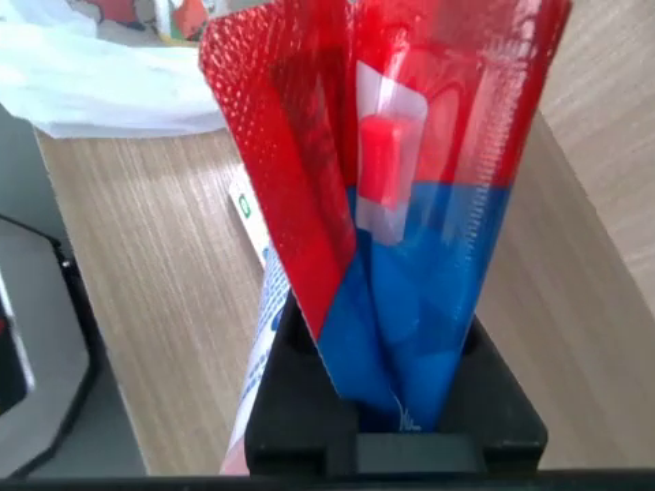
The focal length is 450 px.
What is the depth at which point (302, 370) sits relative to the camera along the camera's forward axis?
0.08m

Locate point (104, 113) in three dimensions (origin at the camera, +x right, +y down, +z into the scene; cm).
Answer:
(-16.5, -9.7, 32.5)

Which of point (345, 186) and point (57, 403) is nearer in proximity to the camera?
point (345, 186)

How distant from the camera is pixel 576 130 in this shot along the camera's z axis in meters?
0.43

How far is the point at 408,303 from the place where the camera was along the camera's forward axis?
6.5 cm

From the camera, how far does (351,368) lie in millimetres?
70

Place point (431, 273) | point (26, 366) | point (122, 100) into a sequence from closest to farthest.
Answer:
point (431, 273), point (122, 100), point (26, 366)

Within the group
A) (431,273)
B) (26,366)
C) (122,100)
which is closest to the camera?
(431,273)

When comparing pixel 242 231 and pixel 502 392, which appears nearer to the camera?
pixel 502 392

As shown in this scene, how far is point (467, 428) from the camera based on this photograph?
0.07 metres

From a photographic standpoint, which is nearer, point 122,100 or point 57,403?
point 122,100

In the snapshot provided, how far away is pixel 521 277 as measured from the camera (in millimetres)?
412

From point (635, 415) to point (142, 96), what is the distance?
492 mm

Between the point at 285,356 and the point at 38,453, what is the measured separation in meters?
0.88

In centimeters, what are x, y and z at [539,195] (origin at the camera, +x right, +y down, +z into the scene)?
(21.1, -5.0, 44.6)

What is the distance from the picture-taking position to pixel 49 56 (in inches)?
10.77

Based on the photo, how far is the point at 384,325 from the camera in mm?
69

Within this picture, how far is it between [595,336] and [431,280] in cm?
43.2

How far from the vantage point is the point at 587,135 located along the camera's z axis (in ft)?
1.40

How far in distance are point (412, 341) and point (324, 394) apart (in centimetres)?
1.9

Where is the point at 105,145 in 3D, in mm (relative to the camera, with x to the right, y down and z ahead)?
(-175, -79, 347)

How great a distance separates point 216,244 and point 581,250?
349mm

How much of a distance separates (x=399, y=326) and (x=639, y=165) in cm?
43.2
